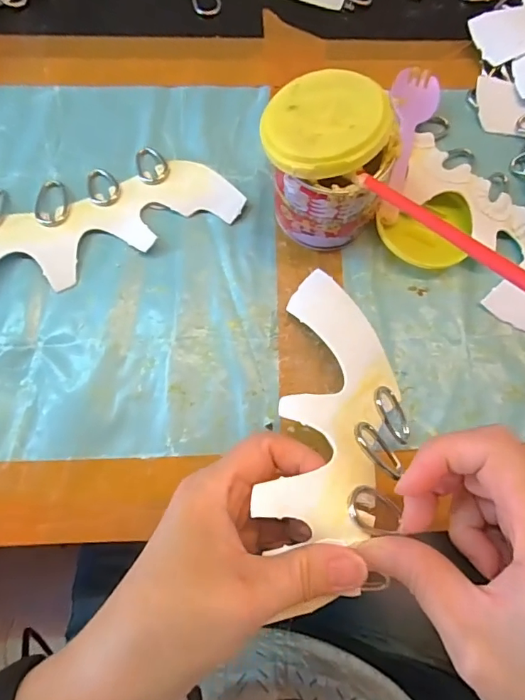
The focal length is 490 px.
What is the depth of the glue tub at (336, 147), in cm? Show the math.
Endpoints: (328, 68), (328, 250)
Physical span ≈ 10.3 cm
Span in pixels = 250 − 68 = 182 px
Distance = focal length × physical span / span in pixels = 490 × 10.3 / 182 = 27.7 cm
